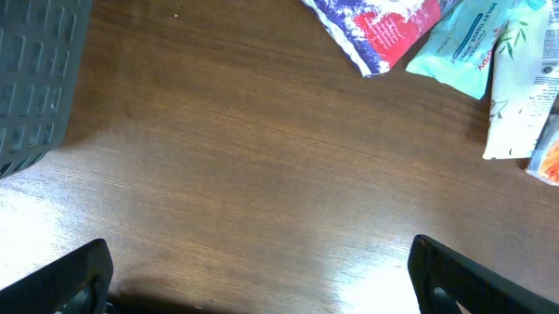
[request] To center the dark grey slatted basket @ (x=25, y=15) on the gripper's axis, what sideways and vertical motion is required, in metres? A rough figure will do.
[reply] Slide 0.18 m left and 0.06 m up.
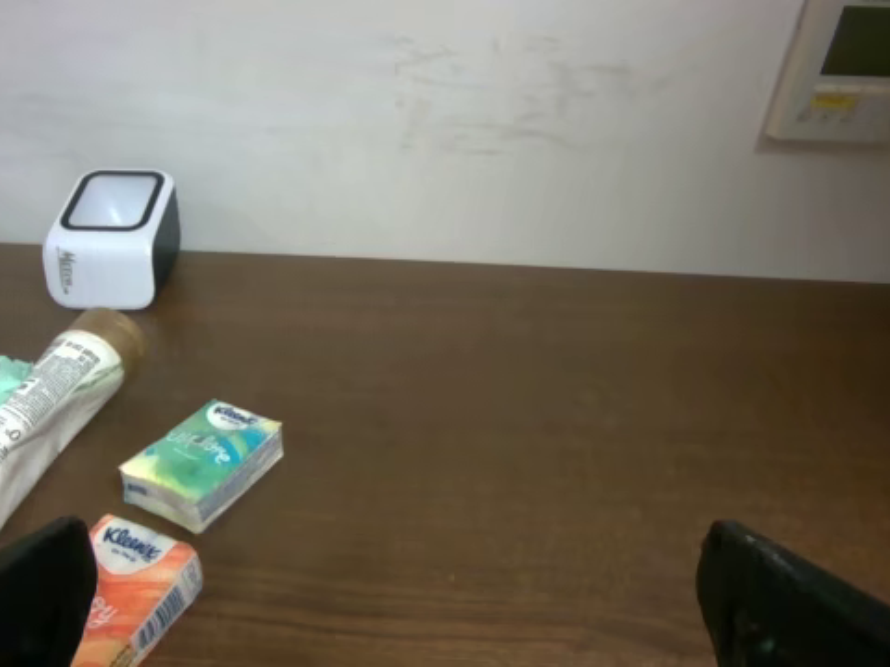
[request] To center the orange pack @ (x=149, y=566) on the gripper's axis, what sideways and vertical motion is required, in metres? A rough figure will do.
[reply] Slide 0.11 m left and 0.13 m down.
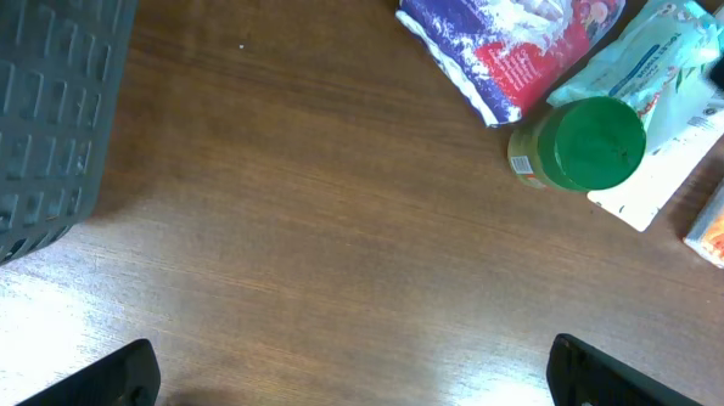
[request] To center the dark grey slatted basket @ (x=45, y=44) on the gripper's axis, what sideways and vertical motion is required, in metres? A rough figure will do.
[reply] Slide 0.18 m left and 0.06 m up.
